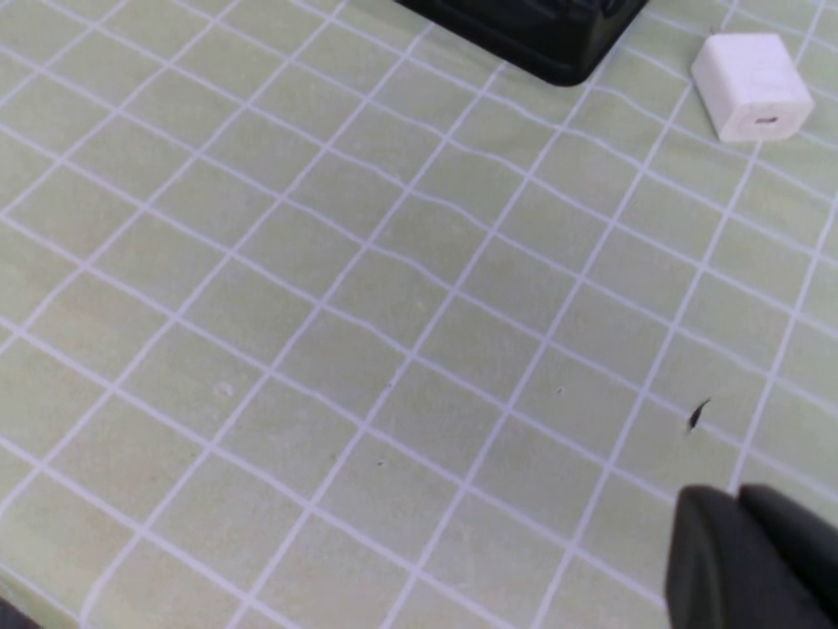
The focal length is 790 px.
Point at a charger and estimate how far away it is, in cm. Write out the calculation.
Location: (753, 85)
Edges: (728, 33), (775, 140)
Apparent span = sqrt((775 - 728)^2 + (140 - 33)^2) = 117 px
Physical span ≈ 6.4 cm
Distance = focal length * physical span / apparent span = 790 * 6.4 / 117 = 43.2 cm
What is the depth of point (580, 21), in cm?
41.8
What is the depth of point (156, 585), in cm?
28.8
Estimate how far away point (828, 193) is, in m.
0.43
